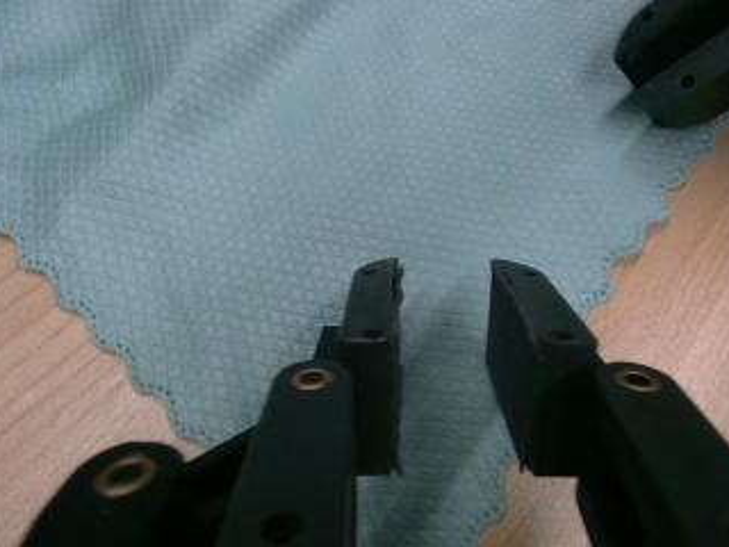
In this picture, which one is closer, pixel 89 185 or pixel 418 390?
pixel 418 390

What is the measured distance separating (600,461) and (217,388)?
0.08m

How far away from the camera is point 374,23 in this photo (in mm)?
148

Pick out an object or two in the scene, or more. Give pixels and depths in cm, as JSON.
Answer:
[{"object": "cloth", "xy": [254, 149], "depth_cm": 13.3}]

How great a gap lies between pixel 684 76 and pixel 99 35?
0.16m

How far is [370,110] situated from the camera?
0.14m

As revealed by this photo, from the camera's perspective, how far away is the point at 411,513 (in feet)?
0.33

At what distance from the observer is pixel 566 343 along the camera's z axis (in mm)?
68

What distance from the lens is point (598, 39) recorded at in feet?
0.48

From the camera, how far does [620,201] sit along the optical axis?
0.12 m

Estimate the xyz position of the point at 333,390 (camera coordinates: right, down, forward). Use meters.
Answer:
(-0.004, 0.016, 0.067)

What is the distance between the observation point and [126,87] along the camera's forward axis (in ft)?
0.47

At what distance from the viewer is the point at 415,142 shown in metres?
0.13

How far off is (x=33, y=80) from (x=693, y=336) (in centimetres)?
18.6

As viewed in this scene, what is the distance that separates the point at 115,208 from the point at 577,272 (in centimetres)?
11.6

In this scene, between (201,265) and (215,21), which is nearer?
(201,265)

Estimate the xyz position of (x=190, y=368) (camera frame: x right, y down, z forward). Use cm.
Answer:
(-3.8, 2.1, 11.2)

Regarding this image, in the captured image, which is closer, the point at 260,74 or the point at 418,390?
the point at 418,390
